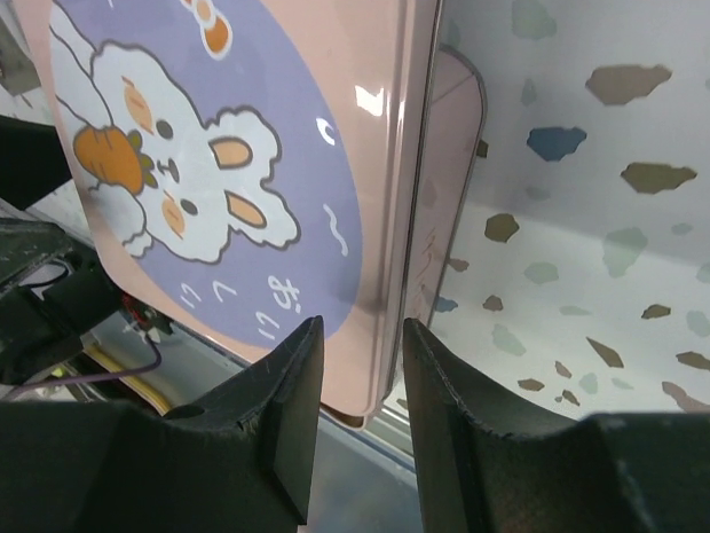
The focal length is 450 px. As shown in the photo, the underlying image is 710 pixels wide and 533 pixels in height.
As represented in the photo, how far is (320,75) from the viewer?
11.3cm

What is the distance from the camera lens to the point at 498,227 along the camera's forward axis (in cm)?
18.1

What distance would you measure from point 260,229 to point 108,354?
816mm

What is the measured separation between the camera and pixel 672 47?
117 millimetres

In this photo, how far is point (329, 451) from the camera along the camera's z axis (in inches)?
17.18

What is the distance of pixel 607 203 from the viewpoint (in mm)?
150

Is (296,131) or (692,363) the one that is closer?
(296,131)

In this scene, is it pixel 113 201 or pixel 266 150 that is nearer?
pixel 266 150

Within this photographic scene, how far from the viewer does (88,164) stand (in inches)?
8.34

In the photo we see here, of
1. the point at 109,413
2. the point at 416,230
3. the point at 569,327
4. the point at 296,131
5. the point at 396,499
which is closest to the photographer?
the point at 109,413

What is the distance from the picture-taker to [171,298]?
0.783ft

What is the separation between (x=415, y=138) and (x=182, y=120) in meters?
0.09

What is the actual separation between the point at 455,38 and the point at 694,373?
15.1cm

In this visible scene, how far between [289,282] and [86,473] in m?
0.14

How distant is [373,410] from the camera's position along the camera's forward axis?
0.19m

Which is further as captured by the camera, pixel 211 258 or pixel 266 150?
pixel 211 258

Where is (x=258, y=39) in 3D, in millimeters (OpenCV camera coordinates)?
(-25, -59, 119)

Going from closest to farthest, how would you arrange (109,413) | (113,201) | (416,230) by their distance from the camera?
(109,413) → (416,230) → (113,201)

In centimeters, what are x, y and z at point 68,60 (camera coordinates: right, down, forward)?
(-11.1, -8.0, 17.7)

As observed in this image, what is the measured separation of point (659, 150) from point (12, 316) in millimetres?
530

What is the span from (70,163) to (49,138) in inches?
2.12

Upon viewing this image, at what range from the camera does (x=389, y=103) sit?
0.11 m

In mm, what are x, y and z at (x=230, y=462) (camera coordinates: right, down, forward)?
(-14, 22, 50)
